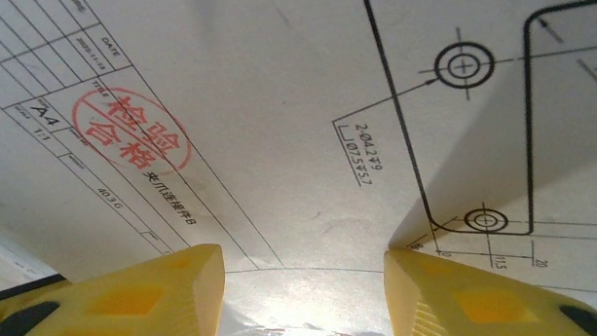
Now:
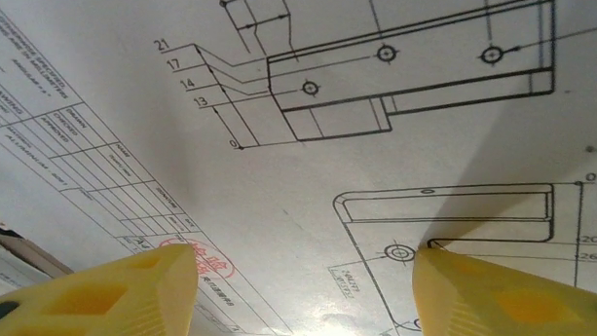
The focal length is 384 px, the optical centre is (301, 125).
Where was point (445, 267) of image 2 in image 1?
on the gripper
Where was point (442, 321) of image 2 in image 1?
on the gripper
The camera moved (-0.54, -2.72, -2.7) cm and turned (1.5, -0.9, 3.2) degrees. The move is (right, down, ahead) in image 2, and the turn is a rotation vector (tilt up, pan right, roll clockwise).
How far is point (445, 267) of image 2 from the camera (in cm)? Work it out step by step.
In image 1: it moves with the camera, so can't triangulate
Depth ≈ 7.8 cm
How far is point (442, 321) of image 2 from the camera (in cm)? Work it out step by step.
In image 1: it moves with the camera, so can't triangulate
Depth ≈ 7.7 cm
